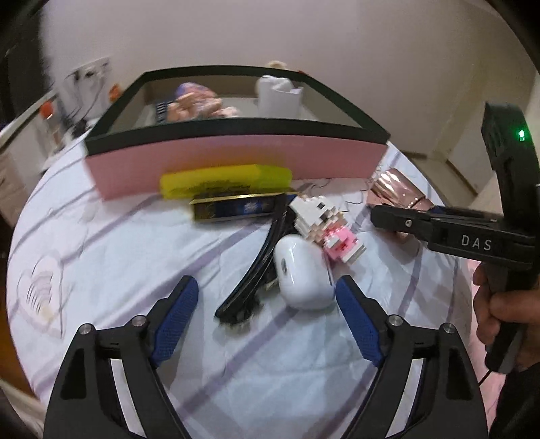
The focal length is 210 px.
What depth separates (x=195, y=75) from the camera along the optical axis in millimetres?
262

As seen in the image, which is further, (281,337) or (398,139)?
(398,139)

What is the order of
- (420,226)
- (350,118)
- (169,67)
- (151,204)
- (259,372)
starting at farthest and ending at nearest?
(169,67), (350,118), (151,204), (420,226), (259,372)

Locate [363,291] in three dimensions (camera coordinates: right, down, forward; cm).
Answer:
(6.8, 4.8, 12.6)

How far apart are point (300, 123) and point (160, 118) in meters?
0.163

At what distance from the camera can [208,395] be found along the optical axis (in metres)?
0.075

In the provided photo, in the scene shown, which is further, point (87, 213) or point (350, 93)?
point (350, 93)

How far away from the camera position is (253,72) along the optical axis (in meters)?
0.287

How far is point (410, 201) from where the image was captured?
0.458ft

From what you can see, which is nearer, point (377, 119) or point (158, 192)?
point (158, 192)

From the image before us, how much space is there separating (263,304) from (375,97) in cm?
182.1

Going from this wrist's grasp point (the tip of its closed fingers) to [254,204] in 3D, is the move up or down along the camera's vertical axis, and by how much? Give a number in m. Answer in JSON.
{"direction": "up", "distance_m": 0.047}

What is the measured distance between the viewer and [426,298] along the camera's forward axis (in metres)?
0.124

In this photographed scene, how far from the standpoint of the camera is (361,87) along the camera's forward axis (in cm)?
119.6

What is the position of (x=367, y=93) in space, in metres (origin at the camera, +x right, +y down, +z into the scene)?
(0.793, -0.996, 1.249)

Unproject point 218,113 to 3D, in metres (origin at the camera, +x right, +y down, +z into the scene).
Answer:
(-0.043, -0.099, 0.169)

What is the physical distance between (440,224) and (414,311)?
0.075 metres

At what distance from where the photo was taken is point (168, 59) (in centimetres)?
72.3

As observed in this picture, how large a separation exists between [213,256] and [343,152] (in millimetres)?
147

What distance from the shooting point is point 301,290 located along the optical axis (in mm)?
100

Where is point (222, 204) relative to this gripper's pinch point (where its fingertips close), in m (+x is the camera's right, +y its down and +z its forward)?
(-0.029, -0.046, 0.009)

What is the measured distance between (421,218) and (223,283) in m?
0.137

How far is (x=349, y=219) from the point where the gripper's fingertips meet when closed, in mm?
90

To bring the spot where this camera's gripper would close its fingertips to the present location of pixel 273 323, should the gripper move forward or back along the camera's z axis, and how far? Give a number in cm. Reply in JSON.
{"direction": "back", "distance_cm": 2.4}

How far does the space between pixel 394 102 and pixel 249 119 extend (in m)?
1.972

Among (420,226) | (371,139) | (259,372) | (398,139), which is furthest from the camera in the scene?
(398,139)

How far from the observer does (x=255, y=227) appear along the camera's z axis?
14.9 centimetres
